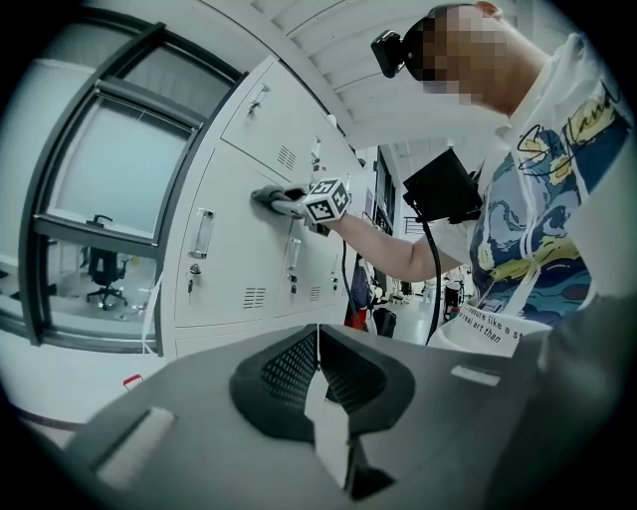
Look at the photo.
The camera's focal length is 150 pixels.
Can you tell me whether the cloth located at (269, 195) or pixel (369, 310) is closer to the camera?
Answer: The cloth located at (269, 195)
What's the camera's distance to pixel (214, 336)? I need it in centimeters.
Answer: 31.1 cm
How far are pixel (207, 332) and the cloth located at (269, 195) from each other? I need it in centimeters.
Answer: 37.9 cm
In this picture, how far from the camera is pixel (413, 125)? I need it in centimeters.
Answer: 124.0 cm
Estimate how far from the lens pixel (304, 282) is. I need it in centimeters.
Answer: 56.0 cm
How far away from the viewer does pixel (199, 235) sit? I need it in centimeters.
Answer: 27.8 cm
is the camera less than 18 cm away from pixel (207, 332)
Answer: No
